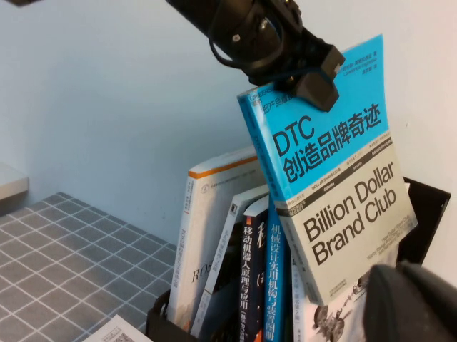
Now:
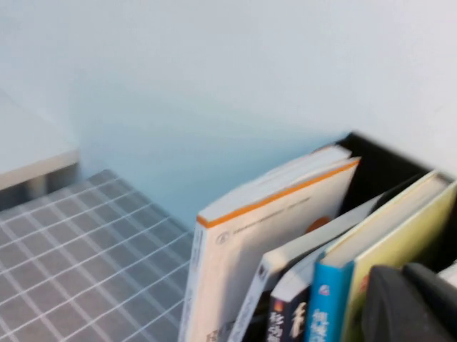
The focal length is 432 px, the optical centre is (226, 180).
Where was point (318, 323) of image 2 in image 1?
[275, 234]
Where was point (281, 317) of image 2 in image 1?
[251, 229]
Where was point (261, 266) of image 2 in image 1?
[232, 205]
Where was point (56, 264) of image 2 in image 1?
[38, 263]
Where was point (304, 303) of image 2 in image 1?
[263, 223]
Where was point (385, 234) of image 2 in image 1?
hidden
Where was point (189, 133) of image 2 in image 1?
[146, 147]
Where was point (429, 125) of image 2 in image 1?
hidden
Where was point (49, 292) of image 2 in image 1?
[38, 283]
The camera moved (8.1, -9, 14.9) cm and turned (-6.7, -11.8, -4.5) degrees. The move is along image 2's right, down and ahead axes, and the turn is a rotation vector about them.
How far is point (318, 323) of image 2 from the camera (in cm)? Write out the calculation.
Same point in image 1: (275, 234)
Lens distortion: small
Without the rotation = (275, 234) rotated by (6.7, 11.8, 4.5) degrees = (365, 192)
Parallax in y = 192 - 323 = -131 px
Pixels from centre = 192 - 180 = 12 px
Depth = (focal length * move down - pixels from centre * move ahead) / parallax = (432 * (-9) - 12 * 14.9) / (-131) = (-3888 - 178.8) / (-131) = -4066.8 / (-131) = 31.0 cm
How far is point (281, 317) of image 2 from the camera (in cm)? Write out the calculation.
Same point in image 1: (251, 229)
Lens distortion: small
Without the rotation = (251, 229) rotated by (6.7, 11.8, 4.5) degrees = (340, 184)
Parallax in y = 184 - 317 = -133 px
Pixels from centre = 184 - 180 = 4 px
Depth = (focal length * move down - pixels from centre * move ahead) / parallax = (432 * (-9) - 4 * 14.9) / (-133) = (-3888 - 59.6) / (-133) = -3947.6 / (-133) = 29.7 cm
